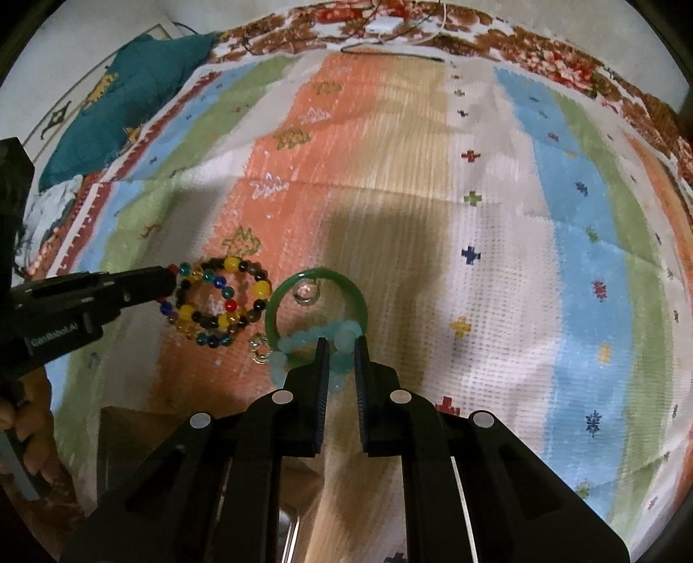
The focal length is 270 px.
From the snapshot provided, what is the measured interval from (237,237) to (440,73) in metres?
0.407

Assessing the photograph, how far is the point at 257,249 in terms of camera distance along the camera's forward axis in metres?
0.215

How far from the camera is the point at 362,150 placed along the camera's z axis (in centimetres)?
24.6

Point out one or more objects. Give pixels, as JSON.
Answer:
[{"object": "small silver ring", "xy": [259, 348]}, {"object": "teal cushion", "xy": [129, 95]}, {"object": "pale blue bead bracelet", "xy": [344, 335]}, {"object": "brown box", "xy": [129, 433]}, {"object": "clear ring", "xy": [306, 292]}, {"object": "green bangle", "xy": [320, 273]}]

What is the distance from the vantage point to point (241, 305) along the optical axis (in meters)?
0.196

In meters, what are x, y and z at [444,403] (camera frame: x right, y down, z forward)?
(0.064, 0.077, 0.150)

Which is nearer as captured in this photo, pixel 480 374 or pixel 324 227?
pixel 480 374

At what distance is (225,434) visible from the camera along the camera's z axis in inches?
2.60

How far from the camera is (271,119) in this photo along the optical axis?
11.67 inches

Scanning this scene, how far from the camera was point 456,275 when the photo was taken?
0.604 feet

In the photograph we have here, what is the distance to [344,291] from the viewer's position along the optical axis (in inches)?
7.53

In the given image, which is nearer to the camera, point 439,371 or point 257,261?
point 439,371

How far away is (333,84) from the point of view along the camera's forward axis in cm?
31.5

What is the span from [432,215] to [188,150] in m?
0.344

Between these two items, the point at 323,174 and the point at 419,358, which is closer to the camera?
the point at 419,358

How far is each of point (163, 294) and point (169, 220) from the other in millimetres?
157

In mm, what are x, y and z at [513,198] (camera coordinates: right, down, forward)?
(154, -78, 200)

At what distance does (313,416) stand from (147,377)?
0.194 meters
